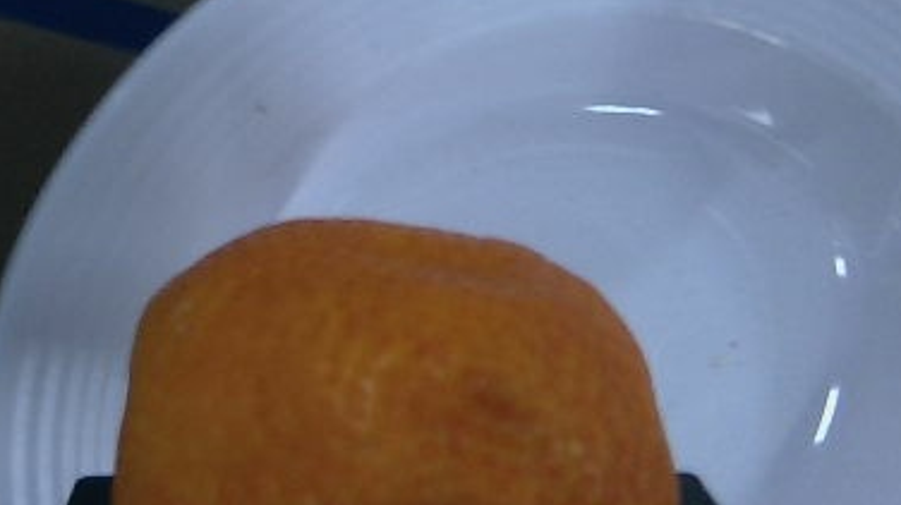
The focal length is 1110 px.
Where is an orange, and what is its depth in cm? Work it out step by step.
Location: (394, 470)
Edge pixels: (118, 459), (669, 459)
Size in pixels = 669 - 118 = 551 px
Physical size: about 6.9 cm
Distance from the camera = focal length * physical size / size in pixels = 1110 * 6.9 / 551 = 13.9 cm
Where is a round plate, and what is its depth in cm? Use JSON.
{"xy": [724, 75], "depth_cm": 20.8}
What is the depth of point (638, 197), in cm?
22.6
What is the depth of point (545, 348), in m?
0.138
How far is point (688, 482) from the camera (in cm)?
14.7
